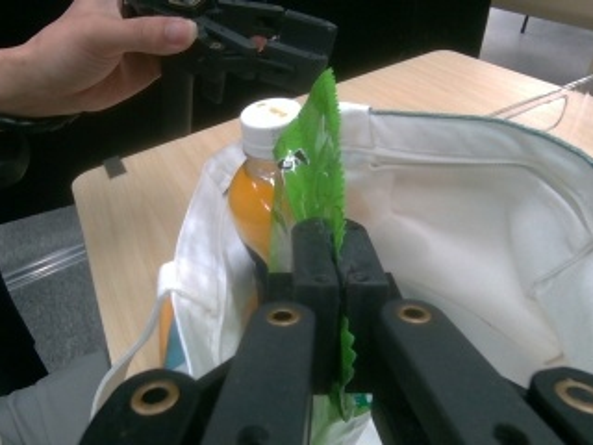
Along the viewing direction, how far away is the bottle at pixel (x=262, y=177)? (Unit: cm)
around 18.9 centimetres

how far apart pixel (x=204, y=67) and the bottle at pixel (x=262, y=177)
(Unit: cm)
around 11.3 centimetres

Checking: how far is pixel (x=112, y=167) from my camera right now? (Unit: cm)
around 47.8 centimetres

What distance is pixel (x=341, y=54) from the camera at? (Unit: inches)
around 56.0 inches

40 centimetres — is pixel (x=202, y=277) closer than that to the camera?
yes

